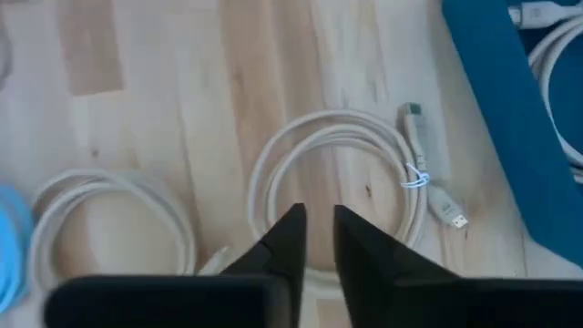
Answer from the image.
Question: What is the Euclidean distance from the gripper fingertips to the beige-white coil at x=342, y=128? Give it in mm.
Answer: 153mm

